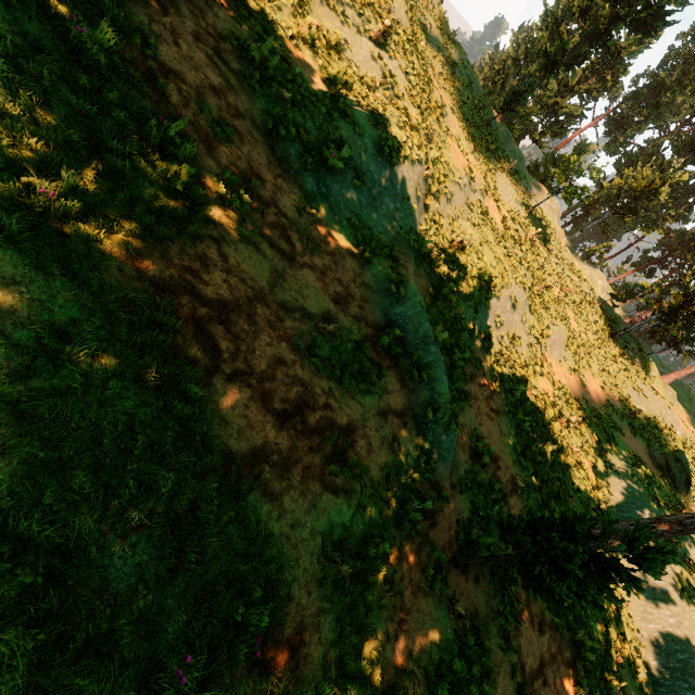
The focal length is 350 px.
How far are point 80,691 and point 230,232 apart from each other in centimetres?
528

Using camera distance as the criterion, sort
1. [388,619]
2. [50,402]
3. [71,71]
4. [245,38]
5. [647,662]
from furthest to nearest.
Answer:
[647,662] → [245,38] → [388,619] → [71,71] → [50,402]

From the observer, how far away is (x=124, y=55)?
16.6ft

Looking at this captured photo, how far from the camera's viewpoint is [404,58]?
13.0 m

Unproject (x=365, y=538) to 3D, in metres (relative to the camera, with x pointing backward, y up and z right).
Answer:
(-5.60, -3.07, 0.29)

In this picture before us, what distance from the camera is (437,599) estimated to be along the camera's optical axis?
654 centimetres

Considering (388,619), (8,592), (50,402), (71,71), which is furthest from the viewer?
(388,619)

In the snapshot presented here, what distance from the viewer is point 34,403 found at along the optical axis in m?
2.58

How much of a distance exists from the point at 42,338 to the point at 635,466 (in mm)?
21583

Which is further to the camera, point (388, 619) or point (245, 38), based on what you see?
point (245, 38)

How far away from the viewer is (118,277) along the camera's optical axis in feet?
12.5

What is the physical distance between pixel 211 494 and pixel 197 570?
0.69m

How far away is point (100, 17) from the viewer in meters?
4.80

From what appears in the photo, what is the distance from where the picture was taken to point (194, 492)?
3.49m

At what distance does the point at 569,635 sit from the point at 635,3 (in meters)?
44.4

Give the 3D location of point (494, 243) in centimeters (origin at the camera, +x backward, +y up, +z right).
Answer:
(-1565, 467, 663)

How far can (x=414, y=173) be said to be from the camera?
34.5 ft

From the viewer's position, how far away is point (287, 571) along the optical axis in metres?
4.29

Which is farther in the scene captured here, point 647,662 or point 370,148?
point 647,662

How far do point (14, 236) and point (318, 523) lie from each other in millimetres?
4692

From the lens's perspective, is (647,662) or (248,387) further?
(647,662)

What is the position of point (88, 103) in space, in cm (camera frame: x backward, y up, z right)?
(-426, 299, -317)

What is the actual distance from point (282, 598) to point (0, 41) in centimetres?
671
